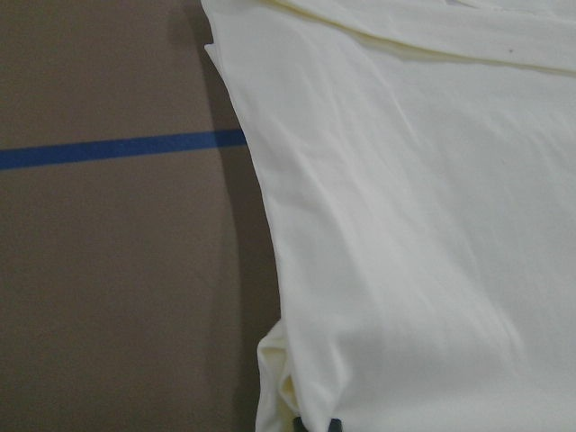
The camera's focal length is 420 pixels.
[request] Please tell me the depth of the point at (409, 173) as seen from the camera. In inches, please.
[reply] 9.3 in
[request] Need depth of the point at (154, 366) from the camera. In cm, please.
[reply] 17.2 cm
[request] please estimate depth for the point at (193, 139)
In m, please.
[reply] 0.219 m
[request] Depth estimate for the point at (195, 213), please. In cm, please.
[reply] 20.3 cm
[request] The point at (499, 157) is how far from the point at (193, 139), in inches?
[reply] 7.2 in
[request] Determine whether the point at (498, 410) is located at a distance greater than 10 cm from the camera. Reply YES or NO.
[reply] YES
